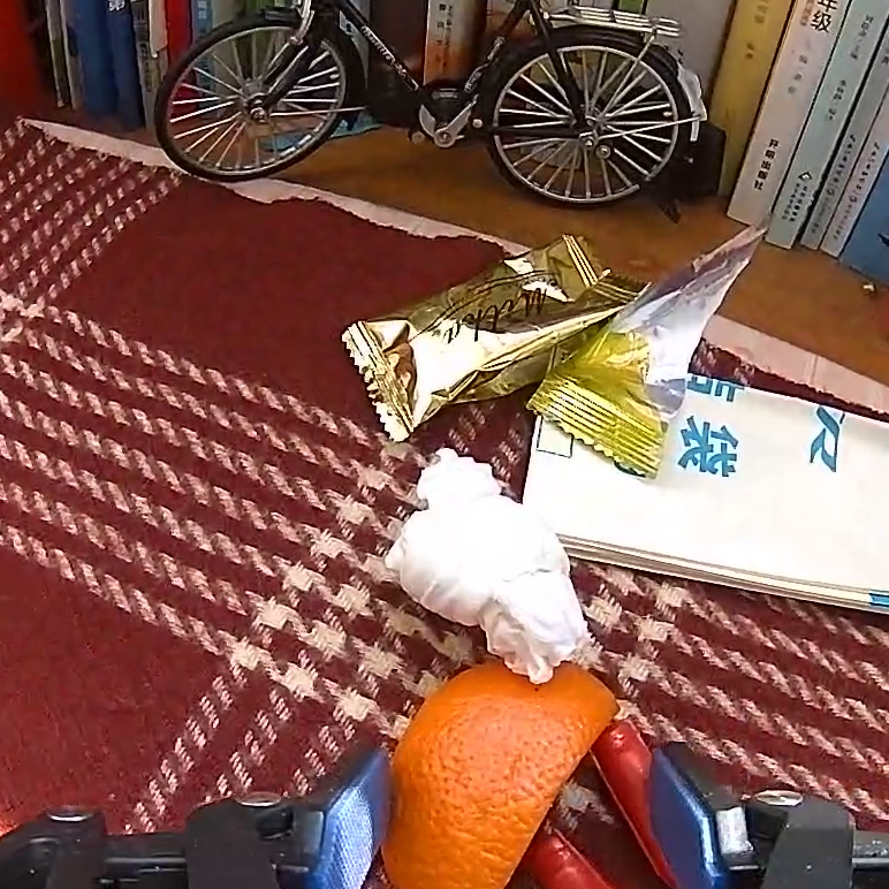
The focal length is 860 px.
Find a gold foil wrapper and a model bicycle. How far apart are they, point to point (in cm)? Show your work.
Gold foil wrapper: pixel (484, 337), depth ≈ 21.3 cm
Model bicycle: pixel (586, 109), depth ≈ 25.5 cm
Offset in the image plane ≈ 9.5 cm
Depth offset = 25.5 − 21.3 = 4.2 cm
Total distance = √(offset in the image plane² + depth offset²) = √(9.5² + 4.2²) = 10.4 cm
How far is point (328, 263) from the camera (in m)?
0.242
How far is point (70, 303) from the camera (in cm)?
22.6
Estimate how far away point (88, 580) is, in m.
0.186
